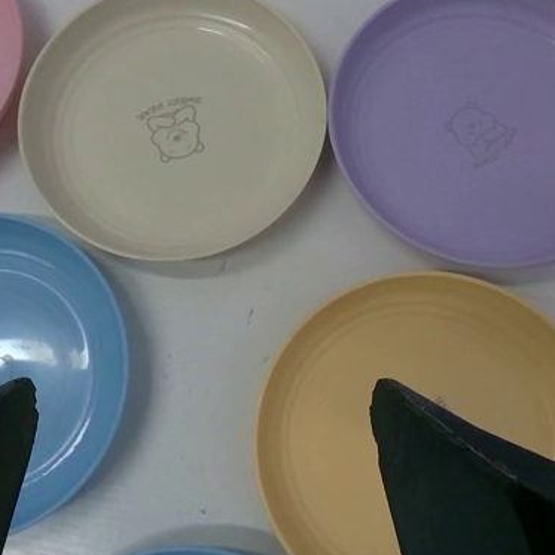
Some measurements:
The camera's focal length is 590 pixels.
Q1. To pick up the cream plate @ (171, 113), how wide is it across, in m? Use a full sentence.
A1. The width of the cream plate @ (171, 113) is 0.194 m.

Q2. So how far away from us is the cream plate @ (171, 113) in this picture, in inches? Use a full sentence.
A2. The cream plate @ (171, 113) has a depth from the camera of 15.5 in.

